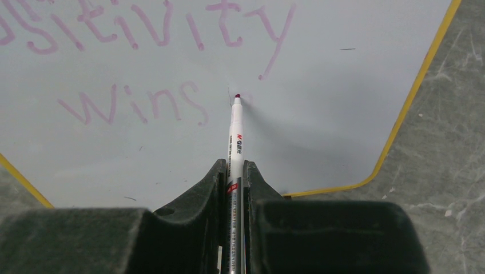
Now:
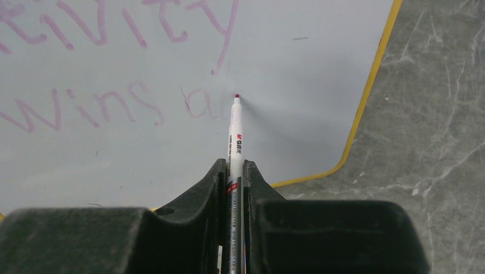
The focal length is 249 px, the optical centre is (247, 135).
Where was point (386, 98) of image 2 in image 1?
[420, 114]
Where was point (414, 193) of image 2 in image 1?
[447, 214]
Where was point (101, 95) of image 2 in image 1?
[155, 92]
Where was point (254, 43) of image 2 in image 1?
[304, 51]
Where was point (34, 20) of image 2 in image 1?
[109, 21]
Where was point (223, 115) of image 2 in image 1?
[264, 120]
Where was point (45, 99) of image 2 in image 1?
[104, 93]
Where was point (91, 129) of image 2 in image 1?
[139, 125]
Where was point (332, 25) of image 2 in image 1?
[381, 37]
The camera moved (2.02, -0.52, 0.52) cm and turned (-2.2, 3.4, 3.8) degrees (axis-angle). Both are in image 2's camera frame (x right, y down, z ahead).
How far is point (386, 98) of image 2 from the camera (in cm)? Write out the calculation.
Same point in image 1: (420, 114)
Lens distortion: small
Corrected for the turn = (420, 114) rotated by (2.2, -3.4, -3.8) degrees = (398, 95)
Shift in x = 398 - 386 = 12 px
Pixels from centre = 398 - 247 = 151 px
Depth = (focal length * move right - pixels from centre * move ahead) / shift = (249 * 2.02 - 151 * 0.52) / 12 = (502.98 - 78.52) / 12 = 424.46 / 12 = 35.4 cm
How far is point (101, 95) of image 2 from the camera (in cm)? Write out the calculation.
Same point in image 1: (155, 92)
Lens distortion: small
Corrected for the turn = (155, 92) rotated by (2.2, -3.4, -3.8) degrees = (134, 88)
Shift in x = 134 - 101 = 33 px
Pixels from centre = 134 - 247 = -113 px
Depth = (focal length * move right - pixels from centre * move ahead) / shift = (249 * 2.02 - (-113) * 0.52) / 33 = (502.98 - (-58.76)) / 33 = 561.74 / 33 = 17.0 cm
